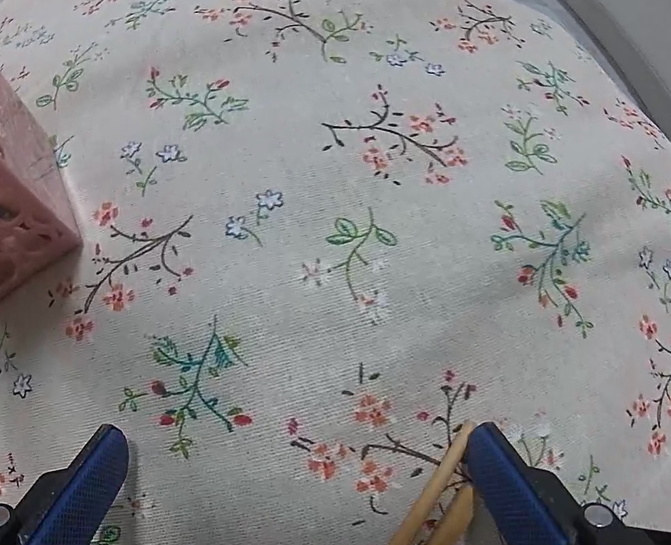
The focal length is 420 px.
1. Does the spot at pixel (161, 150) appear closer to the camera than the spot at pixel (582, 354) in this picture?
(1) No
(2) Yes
(1) No
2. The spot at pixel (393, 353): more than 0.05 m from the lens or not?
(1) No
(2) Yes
(2) Yes
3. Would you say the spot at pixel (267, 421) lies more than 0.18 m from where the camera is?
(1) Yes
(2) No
(2) No
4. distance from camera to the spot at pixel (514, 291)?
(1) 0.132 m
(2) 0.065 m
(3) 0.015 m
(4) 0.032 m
(1) 0.132 m
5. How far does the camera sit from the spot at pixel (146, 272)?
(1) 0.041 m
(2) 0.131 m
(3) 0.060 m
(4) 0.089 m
(2) 0.131 m
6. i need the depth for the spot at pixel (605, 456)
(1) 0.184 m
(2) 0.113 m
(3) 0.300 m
(2) 0.113 m
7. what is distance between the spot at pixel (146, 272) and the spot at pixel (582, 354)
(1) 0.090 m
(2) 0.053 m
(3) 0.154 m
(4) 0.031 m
(3) 0.154 m
